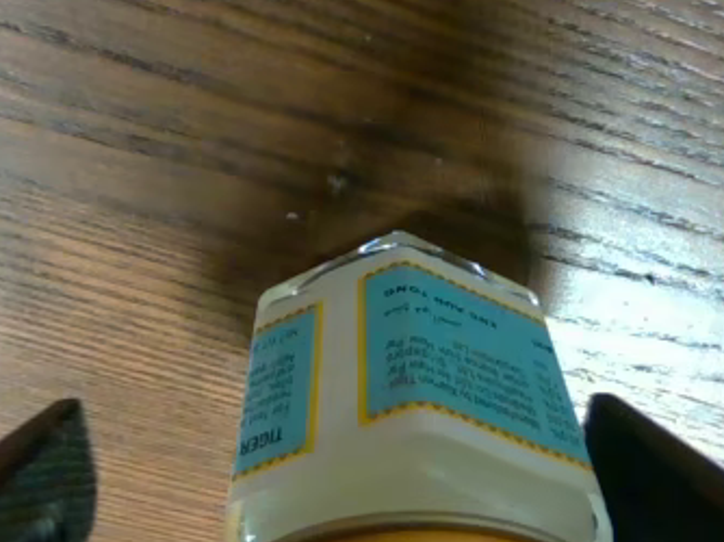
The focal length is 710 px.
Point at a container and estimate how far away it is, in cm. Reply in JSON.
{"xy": [410, 456], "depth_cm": 6.4}
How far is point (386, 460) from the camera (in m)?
0.064
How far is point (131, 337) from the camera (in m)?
0.108
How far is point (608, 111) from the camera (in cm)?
8.7
